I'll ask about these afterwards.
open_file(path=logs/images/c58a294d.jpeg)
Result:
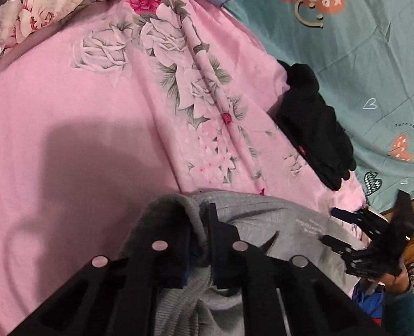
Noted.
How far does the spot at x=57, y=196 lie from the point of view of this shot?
9.4 cm
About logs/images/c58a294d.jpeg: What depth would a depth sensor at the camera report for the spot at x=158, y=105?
16.2 cm
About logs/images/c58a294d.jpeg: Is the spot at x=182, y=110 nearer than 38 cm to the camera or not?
Yes
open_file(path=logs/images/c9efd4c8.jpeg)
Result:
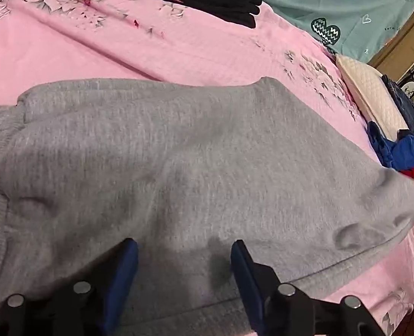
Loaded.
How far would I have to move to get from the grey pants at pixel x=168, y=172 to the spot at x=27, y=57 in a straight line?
19.9 cm
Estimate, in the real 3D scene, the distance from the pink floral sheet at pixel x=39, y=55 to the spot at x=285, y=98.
28.5 cm
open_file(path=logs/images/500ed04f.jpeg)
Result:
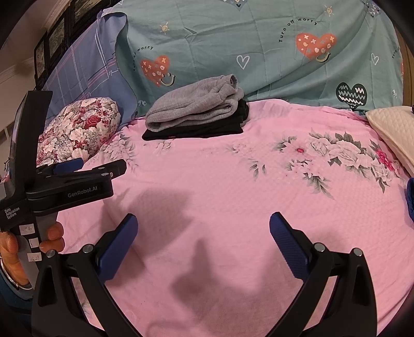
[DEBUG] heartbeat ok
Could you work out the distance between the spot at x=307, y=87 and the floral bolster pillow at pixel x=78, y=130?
84.0 cm
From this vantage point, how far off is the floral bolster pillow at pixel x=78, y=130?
45.9 cm
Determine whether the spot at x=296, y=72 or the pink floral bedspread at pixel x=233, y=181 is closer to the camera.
The pink floral bedspread at pixel x=233, y=181
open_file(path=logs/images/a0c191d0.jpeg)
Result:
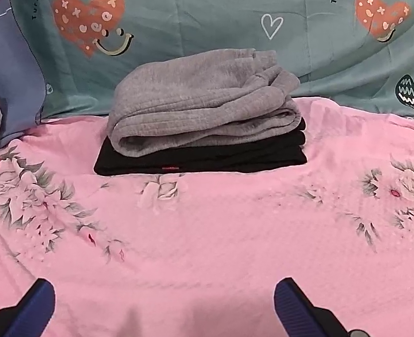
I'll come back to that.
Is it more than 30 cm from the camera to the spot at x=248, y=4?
Yes
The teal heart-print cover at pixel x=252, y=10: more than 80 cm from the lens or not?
No
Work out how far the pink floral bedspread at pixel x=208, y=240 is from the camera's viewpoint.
25.7 cm
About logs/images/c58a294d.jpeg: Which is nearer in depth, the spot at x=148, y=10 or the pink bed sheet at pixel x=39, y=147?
The pink bed sheet at pixel x=39, y=147
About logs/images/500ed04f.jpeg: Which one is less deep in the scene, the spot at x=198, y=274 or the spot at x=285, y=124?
The spot at x=198, y=274
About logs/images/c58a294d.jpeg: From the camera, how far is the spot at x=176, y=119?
17.1 cm
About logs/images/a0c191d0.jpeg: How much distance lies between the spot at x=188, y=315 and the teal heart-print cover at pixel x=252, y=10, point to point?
48.6 cm
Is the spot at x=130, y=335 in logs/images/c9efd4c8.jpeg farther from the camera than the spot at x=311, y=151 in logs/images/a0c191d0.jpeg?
No
